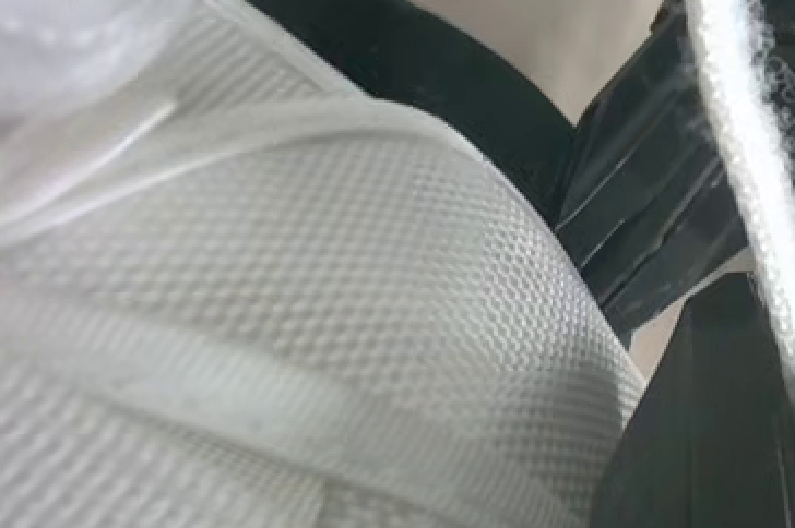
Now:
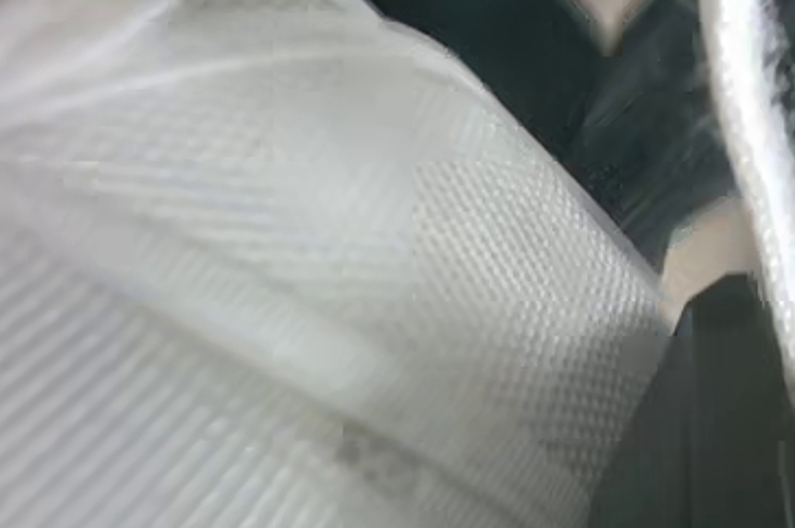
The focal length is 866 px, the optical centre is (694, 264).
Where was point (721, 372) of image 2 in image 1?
on the gripper
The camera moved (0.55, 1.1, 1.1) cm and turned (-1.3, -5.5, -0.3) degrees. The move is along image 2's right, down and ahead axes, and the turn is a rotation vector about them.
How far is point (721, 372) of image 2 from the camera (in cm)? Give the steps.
In image 1: it moves with the camera, so can't triangulate
Estimated depth ≈ 7.1 cm
